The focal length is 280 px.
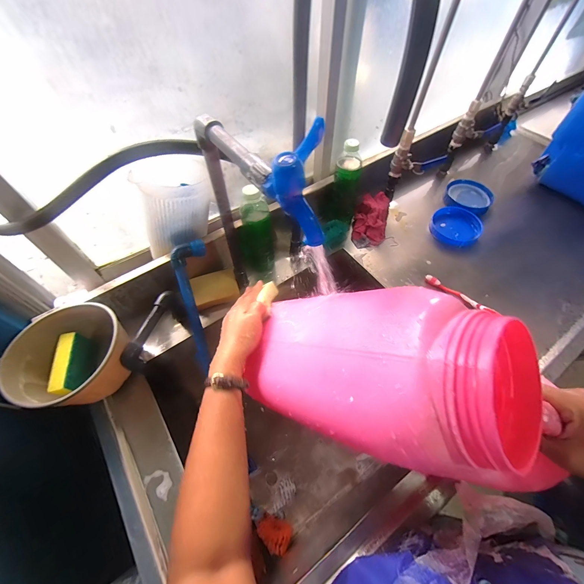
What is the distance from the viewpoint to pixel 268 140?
664 mm

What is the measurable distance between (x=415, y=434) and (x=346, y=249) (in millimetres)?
557

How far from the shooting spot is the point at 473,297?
0.619 metres

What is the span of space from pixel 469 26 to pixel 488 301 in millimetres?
651

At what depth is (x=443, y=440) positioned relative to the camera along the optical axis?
0.203 m

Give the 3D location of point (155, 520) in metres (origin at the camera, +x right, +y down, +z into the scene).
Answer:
(-0.207, 0.346, 0.425)

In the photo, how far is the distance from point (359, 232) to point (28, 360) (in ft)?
2.328

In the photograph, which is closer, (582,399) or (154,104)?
(582,399)

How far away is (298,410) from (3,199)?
574mm

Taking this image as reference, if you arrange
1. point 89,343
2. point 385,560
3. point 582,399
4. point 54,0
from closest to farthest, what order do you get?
point 385,560 < point 582,399 < point 54,0 < point 89,343

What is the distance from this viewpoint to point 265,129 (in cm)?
63.5

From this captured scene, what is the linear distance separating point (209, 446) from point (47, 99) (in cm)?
54.1

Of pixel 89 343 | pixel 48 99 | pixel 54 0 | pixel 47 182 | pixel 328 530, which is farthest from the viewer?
pixel 328 530

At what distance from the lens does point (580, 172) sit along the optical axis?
0.719m

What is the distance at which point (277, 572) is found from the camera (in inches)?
24.52

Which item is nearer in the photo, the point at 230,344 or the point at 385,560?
the point at 385,560

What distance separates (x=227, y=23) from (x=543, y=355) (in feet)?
2.756

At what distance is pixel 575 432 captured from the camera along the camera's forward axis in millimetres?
261

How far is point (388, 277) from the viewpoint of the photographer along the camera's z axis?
2.148 feet

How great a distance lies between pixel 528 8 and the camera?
75.6 centimetres

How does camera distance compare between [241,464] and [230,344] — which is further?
[230,344]

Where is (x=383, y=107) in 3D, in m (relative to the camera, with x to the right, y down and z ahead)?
(0.249, -0.500, 0.761)

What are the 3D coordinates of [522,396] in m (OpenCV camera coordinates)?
(0.210, 0.095, 0.255)
